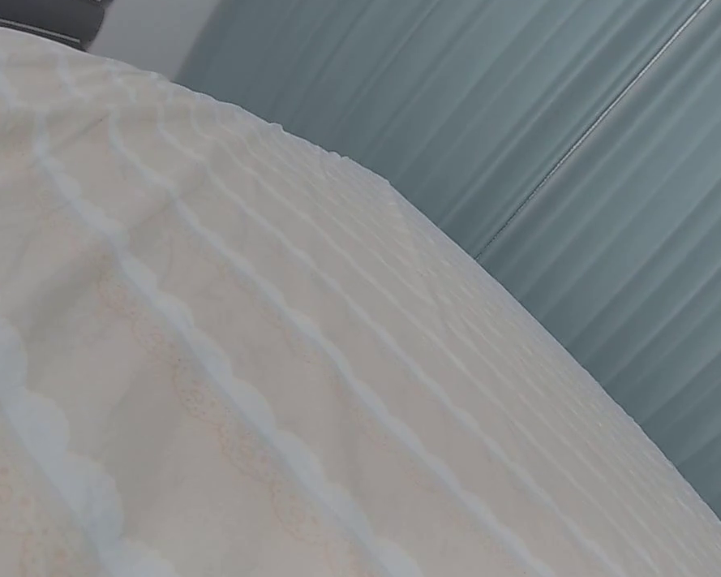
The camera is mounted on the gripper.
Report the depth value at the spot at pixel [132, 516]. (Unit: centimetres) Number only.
9.8
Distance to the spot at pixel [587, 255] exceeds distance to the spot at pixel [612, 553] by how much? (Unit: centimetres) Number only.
97.5
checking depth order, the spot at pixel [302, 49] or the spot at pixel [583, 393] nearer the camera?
spot at pixel [583, 393]
